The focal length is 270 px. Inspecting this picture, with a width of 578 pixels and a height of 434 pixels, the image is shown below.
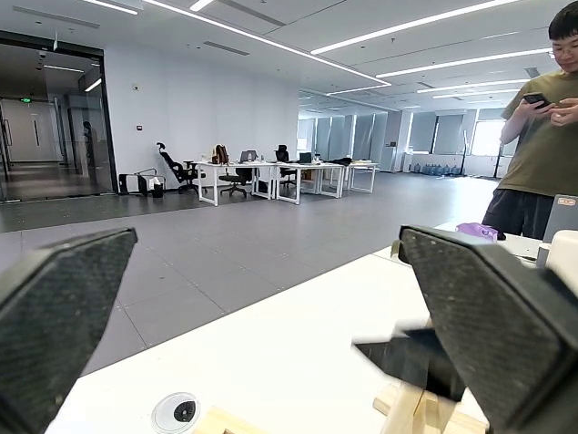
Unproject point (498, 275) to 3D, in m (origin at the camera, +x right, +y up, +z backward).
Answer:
(0.046, -0.013, -0.061)

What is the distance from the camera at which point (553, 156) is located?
1.189 metres

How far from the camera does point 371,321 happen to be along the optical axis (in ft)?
1.565

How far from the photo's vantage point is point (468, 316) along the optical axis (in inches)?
2.65

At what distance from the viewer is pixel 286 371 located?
0.362m

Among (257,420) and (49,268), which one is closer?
(49,268)

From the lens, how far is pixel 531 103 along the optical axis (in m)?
1.190

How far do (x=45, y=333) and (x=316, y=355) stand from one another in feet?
1.272

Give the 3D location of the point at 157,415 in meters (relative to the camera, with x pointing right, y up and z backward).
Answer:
(-0.142, -0.214, -0.288)

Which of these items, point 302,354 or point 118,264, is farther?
point 302,354

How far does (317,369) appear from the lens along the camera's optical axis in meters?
0.369

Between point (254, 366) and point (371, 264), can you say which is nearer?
point (254, 366)

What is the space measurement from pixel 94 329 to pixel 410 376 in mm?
200

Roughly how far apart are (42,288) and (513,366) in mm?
105

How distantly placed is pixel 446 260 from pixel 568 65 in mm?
1632

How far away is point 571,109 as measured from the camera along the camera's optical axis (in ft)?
3.443

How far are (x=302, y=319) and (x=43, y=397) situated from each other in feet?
1.465

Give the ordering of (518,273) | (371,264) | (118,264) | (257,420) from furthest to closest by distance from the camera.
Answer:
(371,264)
(257,420)
(118,264)
(518,273)

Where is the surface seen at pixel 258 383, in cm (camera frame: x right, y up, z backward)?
(-3.9, -21.0, -34.1)

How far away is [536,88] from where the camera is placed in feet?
4.047

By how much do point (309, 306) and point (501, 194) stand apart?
4.458 feet

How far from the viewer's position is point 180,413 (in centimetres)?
29.1

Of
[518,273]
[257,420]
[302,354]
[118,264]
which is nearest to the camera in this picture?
[518,273]
